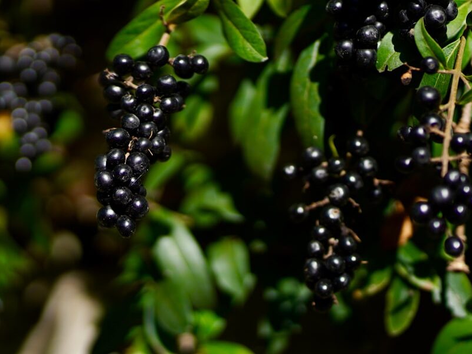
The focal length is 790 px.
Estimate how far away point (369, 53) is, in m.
0.25
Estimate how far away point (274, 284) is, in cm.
35.6
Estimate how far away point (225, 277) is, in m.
0.35
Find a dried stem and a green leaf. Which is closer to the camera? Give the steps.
Dried stem: at (452, 108), depth ≈ 24.1 cm
Green leaf: at (307, 97), depth ≈ 29.1 cm
Depths: 24.1 < 29.1
Closer to the camera: dried stem
